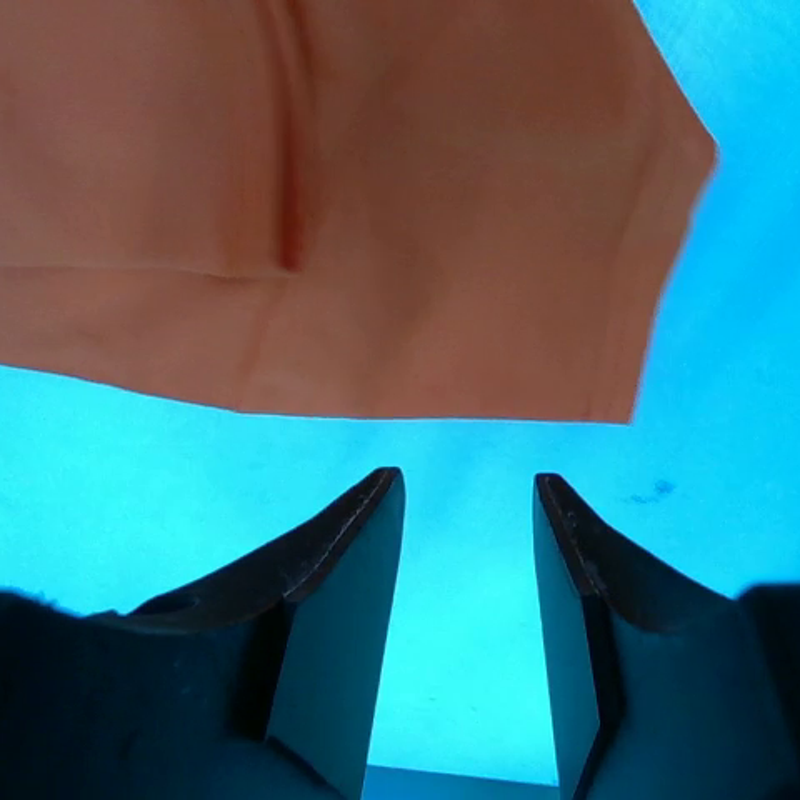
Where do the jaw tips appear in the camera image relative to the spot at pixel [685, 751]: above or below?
Above.

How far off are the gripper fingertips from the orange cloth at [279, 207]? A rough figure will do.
10 cm.

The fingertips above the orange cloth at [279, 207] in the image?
No.

